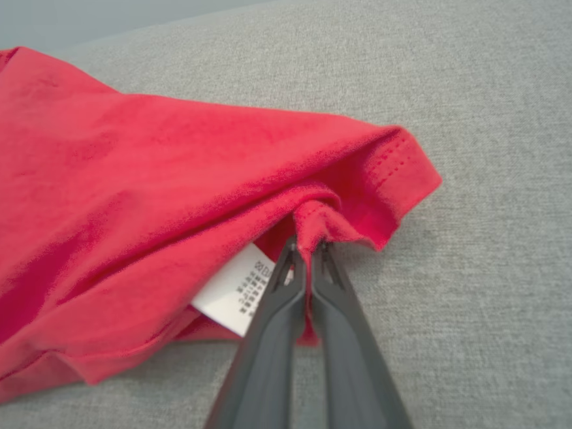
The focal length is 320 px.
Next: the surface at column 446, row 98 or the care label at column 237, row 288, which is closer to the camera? care label at column 237, row 288
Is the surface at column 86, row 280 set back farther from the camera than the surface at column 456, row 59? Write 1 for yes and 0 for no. 0
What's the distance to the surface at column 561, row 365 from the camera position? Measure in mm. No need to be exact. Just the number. 91
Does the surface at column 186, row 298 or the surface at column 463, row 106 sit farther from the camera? surface at column 463, row 106
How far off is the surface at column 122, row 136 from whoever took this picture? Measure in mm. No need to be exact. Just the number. 158
